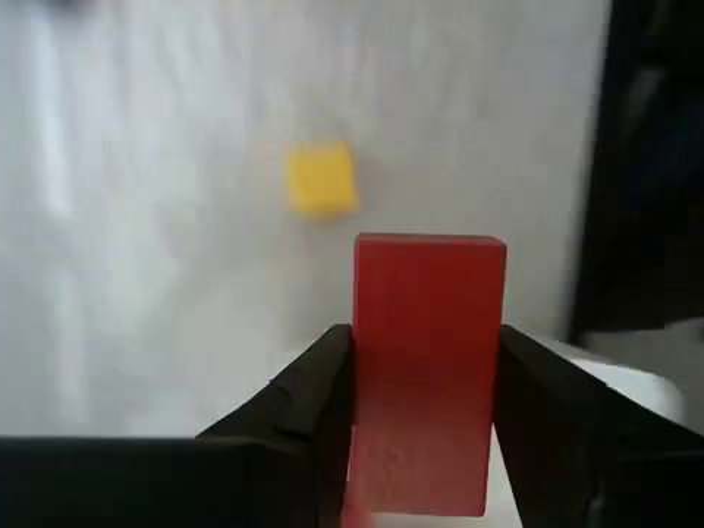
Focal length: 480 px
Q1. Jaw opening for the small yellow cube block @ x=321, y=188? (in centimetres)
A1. 3.1 cm

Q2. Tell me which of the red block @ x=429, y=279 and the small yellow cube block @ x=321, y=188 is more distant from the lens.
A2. The small yellow cube block

